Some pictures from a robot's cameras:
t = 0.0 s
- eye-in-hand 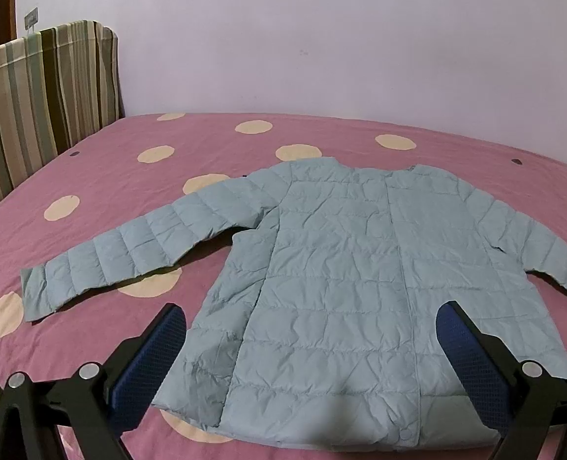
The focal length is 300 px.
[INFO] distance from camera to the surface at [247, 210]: 498 millimetres
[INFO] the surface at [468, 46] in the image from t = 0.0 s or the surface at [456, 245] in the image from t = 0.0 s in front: the surface at [456, 245] in the image from t = 0.0 s
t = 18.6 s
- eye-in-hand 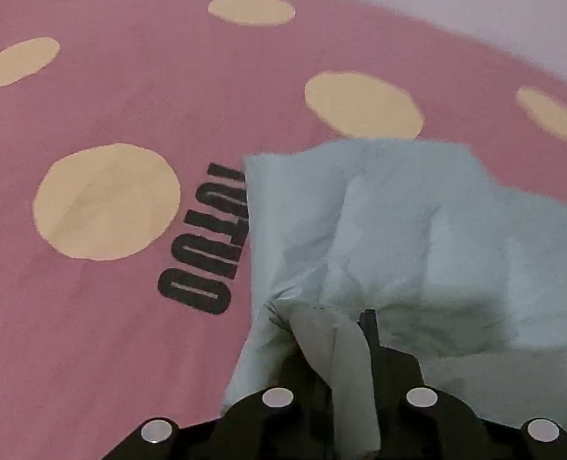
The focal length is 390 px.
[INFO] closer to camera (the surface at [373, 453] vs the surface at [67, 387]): the surface at [373, 453]
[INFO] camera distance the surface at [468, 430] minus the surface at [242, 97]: -253 millimetres
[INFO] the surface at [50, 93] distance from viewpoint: 299 millimetres
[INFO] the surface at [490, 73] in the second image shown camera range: 423 millimetres
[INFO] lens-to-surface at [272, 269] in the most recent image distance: 189 millimetres
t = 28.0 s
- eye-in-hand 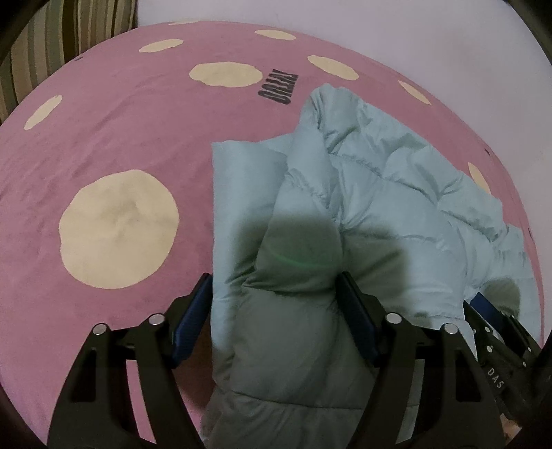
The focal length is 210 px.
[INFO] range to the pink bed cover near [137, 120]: 171 millimetres
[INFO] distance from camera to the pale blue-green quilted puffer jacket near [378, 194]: 154 millimetres
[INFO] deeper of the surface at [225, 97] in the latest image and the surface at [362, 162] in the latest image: the surface at [225, 97] in the latest image
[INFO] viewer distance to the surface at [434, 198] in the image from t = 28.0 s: 171 millimetres
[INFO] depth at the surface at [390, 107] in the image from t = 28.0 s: 311 millimetres
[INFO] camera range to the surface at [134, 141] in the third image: 158 millimetres
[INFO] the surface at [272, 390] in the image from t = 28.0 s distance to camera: 78 millimetres
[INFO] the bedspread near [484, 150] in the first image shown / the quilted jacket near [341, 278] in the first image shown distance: 722 millimetres
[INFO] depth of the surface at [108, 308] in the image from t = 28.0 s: 95 millimetres
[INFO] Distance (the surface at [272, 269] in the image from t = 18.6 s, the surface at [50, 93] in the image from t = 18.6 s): 284 millimetres
